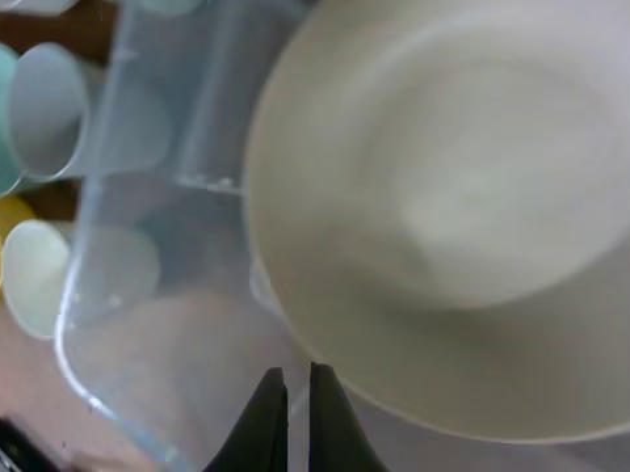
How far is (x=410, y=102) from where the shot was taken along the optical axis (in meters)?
0.237

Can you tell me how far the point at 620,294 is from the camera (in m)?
0.196

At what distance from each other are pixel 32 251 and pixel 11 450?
0.912 ft

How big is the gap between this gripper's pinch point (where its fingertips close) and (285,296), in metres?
0.115

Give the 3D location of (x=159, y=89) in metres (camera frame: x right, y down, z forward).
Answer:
(-0.116, -0.109, 0.309)

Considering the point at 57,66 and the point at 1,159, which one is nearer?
the point at 57,66

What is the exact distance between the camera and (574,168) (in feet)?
0.700

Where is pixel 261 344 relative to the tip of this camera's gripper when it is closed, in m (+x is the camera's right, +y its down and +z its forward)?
(-0.031, 0.041, 0.200)

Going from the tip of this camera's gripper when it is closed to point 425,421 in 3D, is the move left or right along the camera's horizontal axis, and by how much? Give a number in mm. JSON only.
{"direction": "right", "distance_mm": 53}

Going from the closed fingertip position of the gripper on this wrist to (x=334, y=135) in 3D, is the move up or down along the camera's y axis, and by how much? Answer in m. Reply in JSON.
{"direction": "up", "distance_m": 0.088}

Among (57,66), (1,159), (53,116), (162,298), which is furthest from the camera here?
(1,159)

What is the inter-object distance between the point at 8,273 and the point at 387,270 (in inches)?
10.06

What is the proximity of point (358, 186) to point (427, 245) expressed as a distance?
50 mm

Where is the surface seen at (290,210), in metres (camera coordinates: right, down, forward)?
(-0.013, -0.014, 0.225)

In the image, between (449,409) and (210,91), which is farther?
(210,91)

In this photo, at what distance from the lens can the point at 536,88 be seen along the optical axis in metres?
0.217

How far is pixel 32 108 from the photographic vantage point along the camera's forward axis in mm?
268

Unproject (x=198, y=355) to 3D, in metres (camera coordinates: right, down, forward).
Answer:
(-0.088, 0.091, 0.318)

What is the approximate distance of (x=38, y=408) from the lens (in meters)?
0.406

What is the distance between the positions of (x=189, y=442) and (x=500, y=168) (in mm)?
297

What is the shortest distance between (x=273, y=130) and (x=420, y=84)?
3.43 inches

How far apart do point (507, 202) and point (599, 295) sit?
0.059 m

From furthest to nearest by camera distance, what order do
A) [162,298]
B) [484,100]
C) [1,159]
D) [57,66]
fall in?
[1,159] > [162,298] > [57,66] > [484,100]

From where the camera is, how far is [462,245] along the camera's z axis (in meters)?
0.235

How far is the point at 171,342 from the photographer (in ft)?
1.076

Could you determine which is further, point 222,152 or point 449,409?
point 222,152

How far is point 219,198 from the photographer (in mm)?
297
